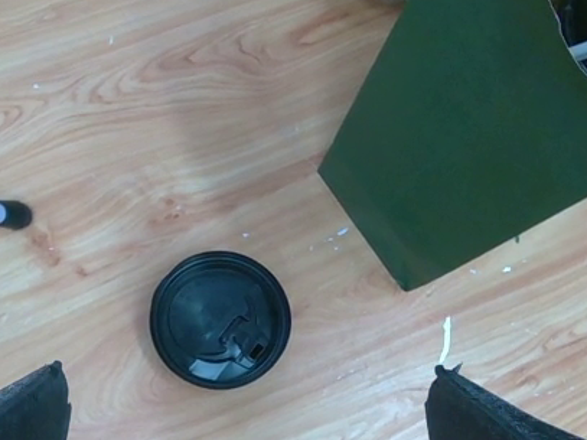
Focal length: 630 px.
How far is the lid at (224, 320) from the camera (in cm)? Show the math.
True span ≈ 9.3 cm
Endpoints: (149, 320), (290, 320)
Span in the image = 290 - 149 = 141 px
Distance = focal length * true span / span in the image = 630 * 9.3 / 141 = 41.6 cm
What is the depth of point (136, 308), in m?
0.43
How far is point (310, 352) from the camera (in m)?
0.44
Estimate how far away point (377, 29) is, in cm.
47.6
